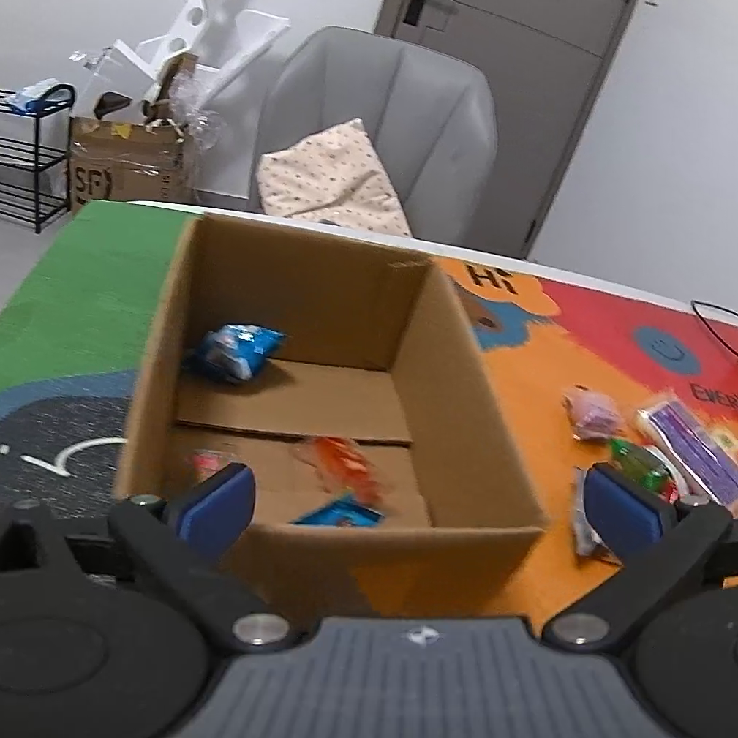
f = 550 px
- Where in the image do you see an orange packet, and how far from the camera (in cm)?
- (x=339, y=462), 27.9 cm
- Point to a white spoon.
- This image doesn't seem to have a white spoon in it.
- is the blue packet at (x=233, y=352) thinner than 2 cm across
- no
